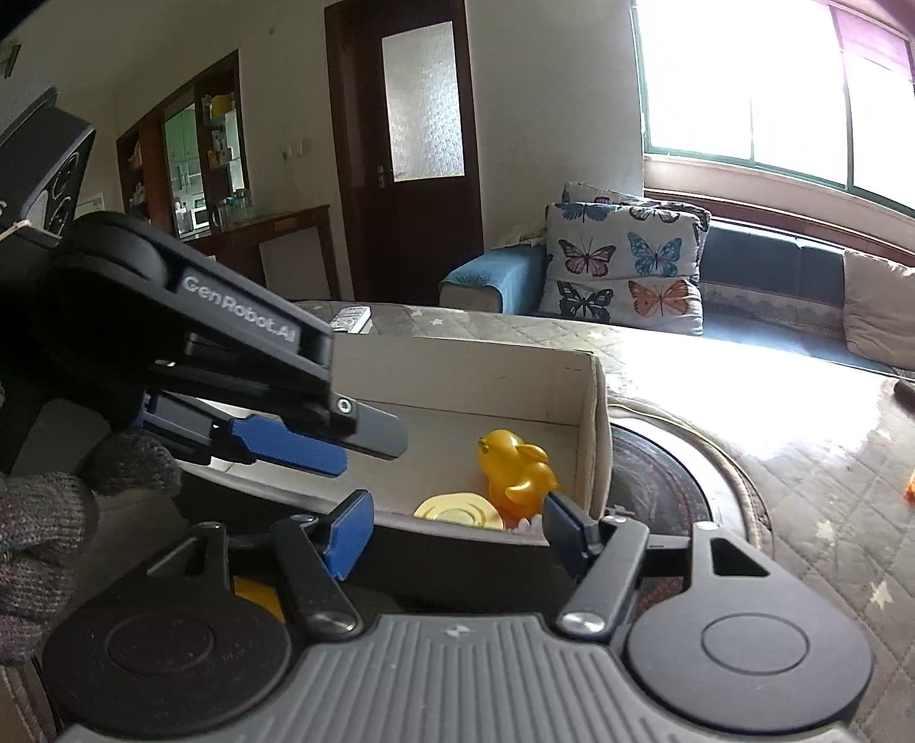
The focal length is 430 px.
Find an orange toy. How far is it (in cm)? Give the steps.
Pixel: (516, 468)
Opposite edges: (489, 483), (548, 460)
Size in pixels = √((548 - 489)² + (483 - 460)²) = 63 px
Physical size ≈ 4.0 cm
Distance from the camera = focal length × physical size / size in pixels = 430 × 4.0 / 63 = 27.3 cm
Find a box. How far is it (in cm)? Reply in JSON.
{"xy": [449, 390], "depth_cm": 36.3}
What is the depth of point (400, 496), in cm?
28.8
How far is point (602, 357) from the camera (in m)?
0.466
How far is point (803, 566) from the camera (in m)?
0.192
